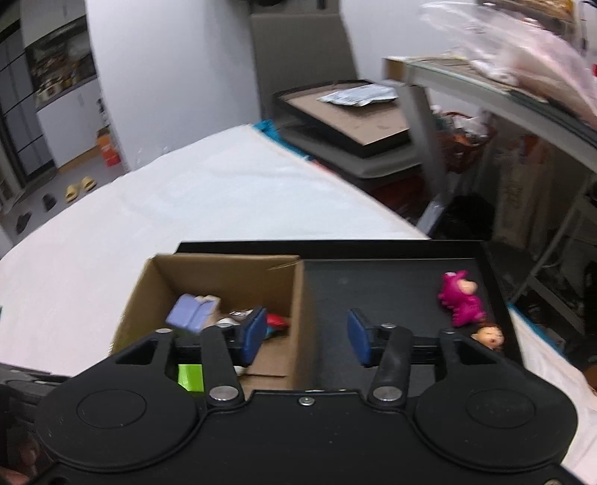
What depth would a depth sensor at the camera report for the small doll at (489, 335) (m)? Roughly 0.225 meters.
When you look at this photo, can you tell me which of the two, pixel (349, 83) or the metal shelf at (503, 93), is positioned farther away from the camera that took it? Pixel (349, 83).
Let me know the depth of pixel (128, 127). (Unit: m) Roughly 1.174 meters.
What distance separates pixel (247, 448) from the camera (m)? Roughly 0.041 meters.
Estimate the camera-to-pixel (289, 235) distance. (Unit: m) Roughly 0.381 meters.
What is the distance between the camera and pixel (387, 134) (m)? Roughly 0.622 meters.
